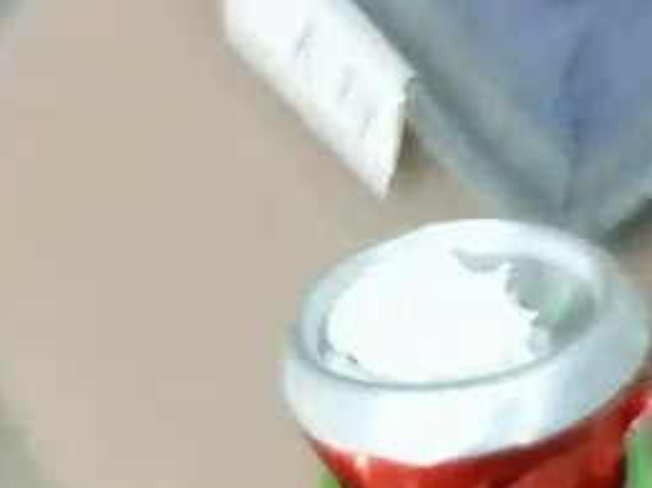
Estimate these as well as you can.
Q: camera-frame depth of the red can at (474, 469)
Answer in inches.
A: 4.2 inches
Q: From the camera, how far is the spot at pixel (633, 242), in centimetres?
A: 40.8 centimetres
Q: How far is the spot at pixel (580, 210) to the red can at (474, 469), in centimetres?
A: 30.1 centimetres
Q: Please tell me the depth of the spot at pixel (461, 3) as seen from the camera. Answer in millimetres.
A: 440 millimetres
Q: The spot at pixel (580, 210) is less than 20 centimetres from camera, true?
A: no
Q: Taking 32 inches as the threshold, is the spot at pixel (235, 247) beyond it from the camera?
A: no
